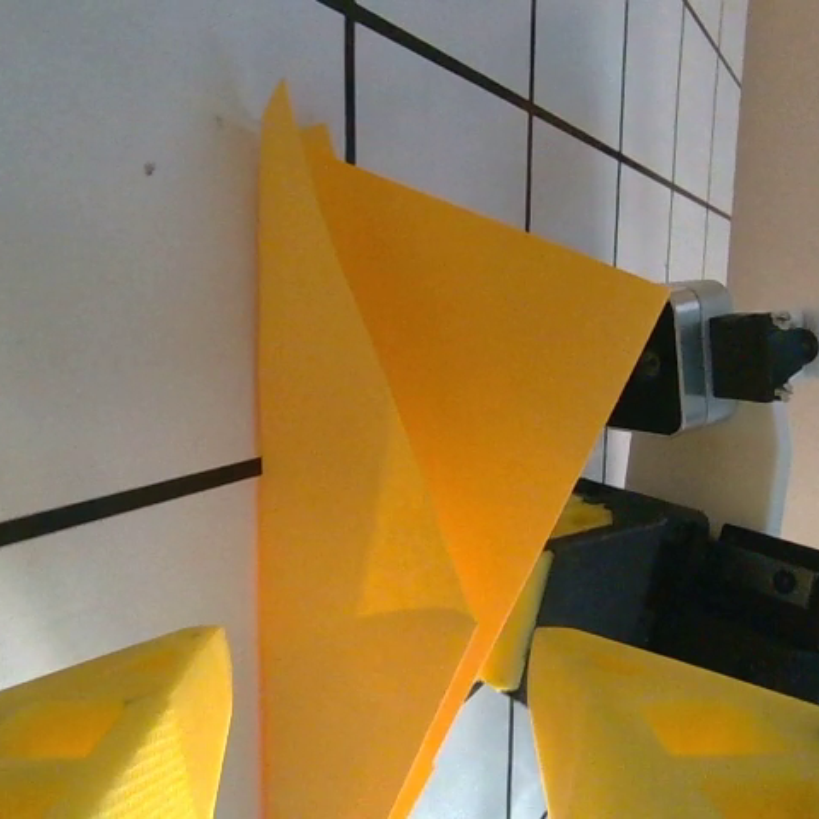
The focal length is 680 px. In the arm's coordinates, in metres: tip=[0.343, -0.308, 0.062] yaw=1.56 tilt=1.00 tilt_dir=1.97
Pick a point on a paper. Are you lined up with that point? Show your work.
Paper: pixel (447, 354)
Where the gripper would land, going straight down: (148, 581)
Gap right in the image ≈ 0.044 m
Gap up in the image ≈ 0.041 m
Image right, in the arm's axes = (cos(yaw), sin(yaw)) = (cos(1.56), sin(1.56)) = (0.011, 1.000)
Image up, in the arm's axes = (-sin(yaw), cos(yaw)) = (-1.000, 0.011)
Move = gap right × image right + gap up × image up = 0.044 × (0.011, 1.000) + 0.041 × (-1.000, 0.011) = (-0.041, 0.044) m
Target = tip + move = (0.343, -0.308) + (-0.041, 0.044) = (0.302, -0.264) m
Distance to move = √((-0.041)² + 0.044²) = 0.060 m
Lined up (within 0.02 m)? 0.060 ≥ 0.02, so no
